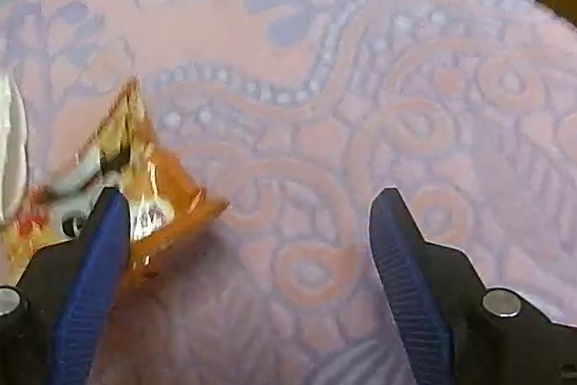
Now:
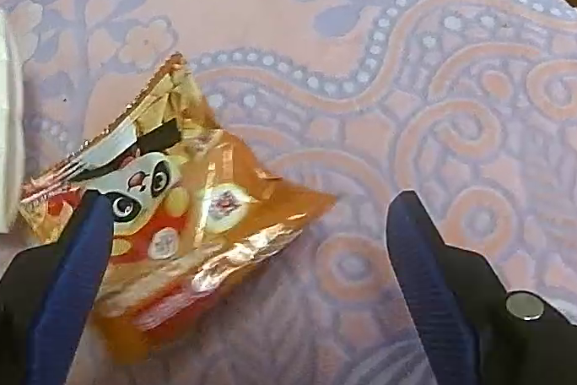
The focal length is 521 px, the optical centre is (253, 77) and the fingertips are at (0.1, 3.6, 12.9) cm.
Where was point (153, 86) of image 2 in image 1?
[115, 109]
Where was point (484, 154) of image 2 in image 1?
[437, 151]
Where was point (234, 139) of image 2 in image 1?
[163, 156]
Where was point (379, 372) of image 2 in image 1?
[343, 376]
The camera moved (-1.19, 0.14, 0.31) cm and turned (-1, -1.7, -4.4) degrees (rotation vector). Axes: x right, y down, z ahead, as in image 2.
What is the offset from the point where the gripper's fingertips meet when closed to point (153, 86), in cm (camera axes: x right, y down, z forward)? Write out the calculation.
In image 1: (115, 109)
Lens distortion: too large to triangulate
Estimated depth: about 19.5 cm
Right of the camera = (x - centre x) * depth / focal length = (153 - 253) * 19.5 / 521 = -3.7 cm
Down from the camera = (y - centre y) * depth / focal length = (86 - 77) * 19.5 / 521 = 0.3 cm
Offset = (right, down, depth) - fingertips = (-3.7, 0.3, 19.5) - (0.1, 3.6, 12.9) = (-3.8, -3.3, 6.6) cm
Between the fingers? no
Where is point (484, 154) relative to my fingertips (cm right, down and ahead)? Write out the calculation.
In image 1: (437, 151)
Lens distortion: too large to triangulate
Estimated depth: about 15.4 cm
Right of the camera: about 7.4 cm
Down from the camera: about 2.5 cm
Offset = (right, down, depth) - fingertips = (7.4, 2.5, 15.4) - (0.1, 3.6, 12.9) = (7.3, -1.1, 2.5) cm
Between the fingers? no
